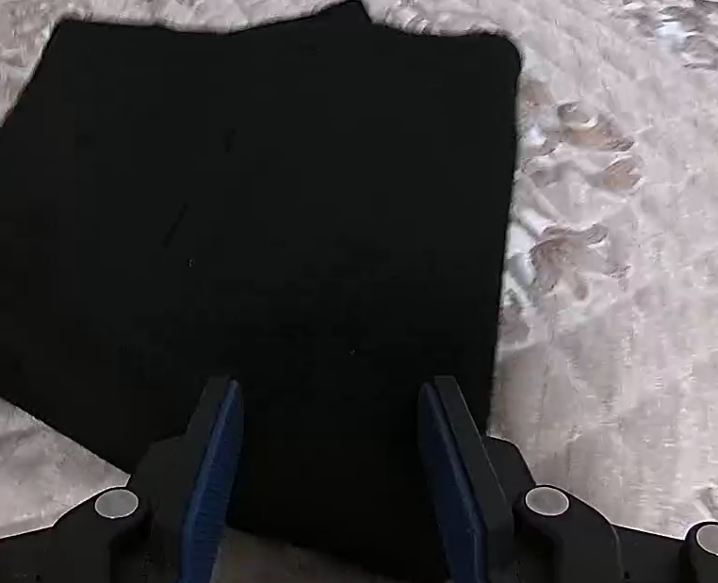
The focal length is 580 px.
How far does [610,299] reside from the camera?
0.164 metres

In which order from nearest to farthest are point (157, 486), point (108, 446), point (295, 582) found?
point (157, 486) < point (295, 582) < point (108, 446)

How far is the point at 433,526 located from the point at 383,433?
0.084 feet

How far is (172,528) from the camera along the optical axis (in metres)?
0.075

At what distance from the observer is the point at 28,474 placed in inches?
5.45

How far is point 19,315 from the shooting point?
0.163m

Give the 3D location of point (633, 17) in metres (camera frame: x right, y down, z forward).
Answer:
(0.159, -0.152, 0.278)

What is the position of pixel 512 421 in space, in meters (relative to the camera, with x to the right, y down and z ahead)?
(0.039, 0.034, 0.144)

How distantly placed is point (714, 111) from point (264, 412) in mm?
228

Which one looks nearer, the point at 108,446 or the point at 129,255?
the point at 108,446

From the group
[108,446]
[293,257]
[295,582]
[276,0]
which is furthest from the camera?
[276,0]

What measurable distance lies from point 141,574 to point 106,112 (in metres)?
0.195

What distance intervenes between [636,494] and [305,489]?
0.266 feet

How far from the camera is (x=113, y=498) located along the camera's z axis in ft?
0.251

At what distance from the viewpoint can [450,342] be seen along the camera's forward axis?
0.496ft

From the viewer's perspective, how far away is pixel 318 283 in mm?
161

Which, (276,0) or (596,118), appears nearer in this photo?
(596,118)

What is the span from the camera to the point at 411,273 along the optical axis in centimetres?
16.3

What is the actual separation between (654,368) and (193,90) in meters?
0.194

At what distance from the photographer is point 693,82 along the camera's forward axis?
0.765ft

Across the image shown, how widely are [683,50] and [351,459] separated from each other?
0.267 m

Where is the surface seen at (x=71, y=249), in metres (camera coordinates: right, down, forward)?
(-0.095, -0.013, 0.175)

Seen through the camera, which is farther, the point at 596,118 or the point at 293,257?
the point at 596,118
